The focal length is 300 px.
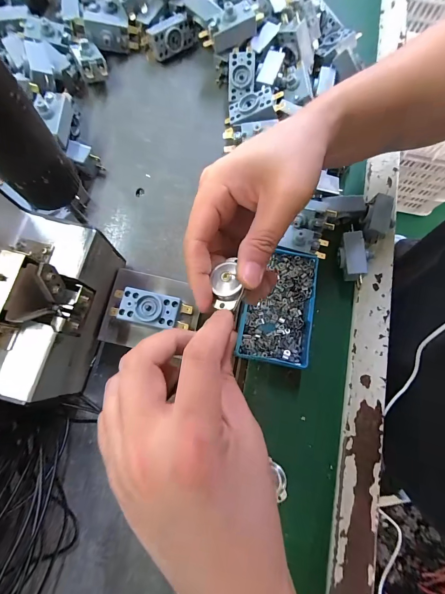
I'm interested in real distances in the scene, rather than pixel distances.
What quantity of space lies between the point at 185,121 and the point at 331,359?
304 millimetres

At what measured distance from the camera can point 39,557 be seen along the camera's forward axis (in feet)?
0.765

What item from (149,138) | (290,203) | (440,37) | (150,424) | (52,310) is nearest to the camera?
(150,424)

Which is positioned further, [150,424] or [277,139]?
[277,139]

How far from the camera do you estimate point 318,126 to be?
18.4 centimetres

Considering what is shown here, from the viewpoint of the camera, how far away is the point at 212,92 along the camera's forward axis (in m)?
0.334

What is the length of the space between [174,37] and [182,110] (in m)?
0.081

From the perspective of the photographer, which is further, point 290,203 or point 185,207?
point 185,207

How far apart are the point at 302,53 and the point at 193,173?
181 millimetres

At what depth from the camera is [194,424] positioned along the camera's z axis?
0.126 meters

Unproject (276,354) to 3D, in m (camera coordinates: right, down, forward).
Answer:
(0.053, 0.056, 0.294)

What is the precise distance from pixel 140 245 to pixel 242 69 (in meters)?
0.214

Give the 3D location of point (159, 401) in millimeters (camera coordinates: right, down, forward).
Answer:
(-30, 49, 140)

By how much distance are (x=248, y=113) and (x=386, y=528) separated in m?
0.916

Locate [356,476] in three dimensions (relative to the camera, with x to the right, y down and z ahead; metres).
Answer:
(0.123, 0.165, 0.281)

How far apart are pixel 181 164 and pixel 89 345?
0.209 m

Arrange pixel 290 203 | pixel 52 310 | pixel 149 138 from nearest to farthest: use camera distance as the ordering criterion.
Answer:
pixel 290 203 < pixel 52 310 < pixel 149 138

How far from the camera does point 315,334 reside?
12.53 inches

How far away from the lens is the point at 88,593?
228mm

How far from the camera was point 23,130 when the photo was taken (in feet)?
0.424

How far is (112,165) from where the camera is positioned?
312 millimetres

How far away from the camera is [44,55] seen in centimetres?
29.5

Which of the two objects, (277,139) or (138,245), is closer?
(277,139)
